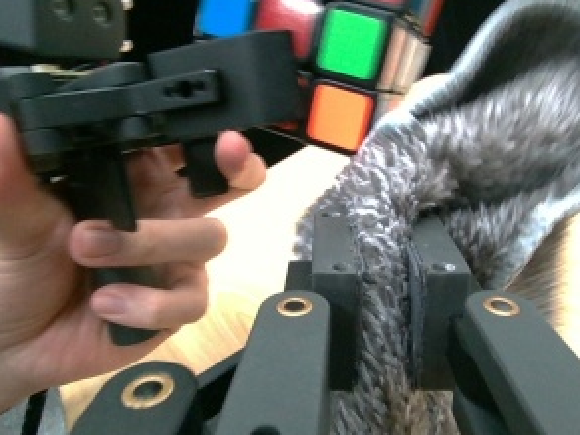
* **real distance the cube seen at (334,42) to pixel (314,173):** 377 millimeters
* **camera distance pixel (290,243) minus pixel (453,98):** 282 millimeters
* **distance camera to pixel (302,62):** 112 millimeters
